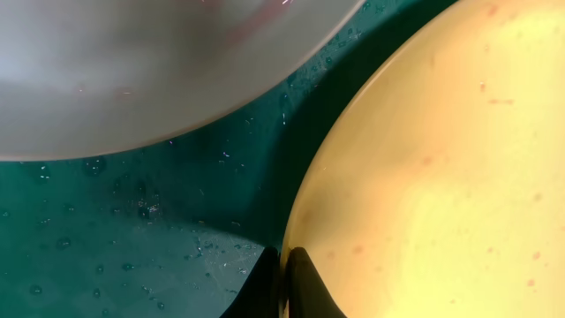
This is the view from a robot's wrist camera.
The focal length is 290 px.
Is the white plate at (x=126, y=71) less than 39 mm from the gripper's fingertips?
no

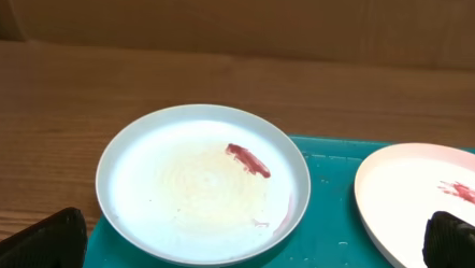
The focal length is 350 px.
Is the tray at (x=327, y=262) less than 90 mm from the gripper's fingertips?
no

